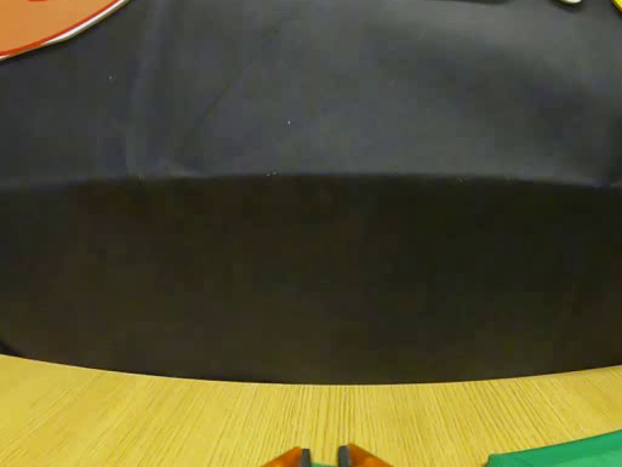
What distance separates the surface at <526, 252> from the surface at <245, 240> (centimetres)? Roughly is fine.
19 centimetres
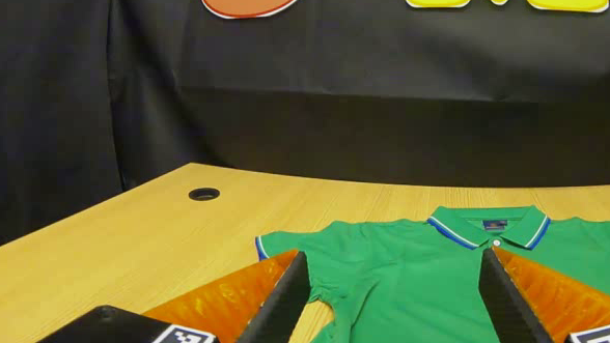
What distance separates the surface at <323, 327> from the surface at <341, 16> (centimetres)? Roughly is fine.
51 centimetres
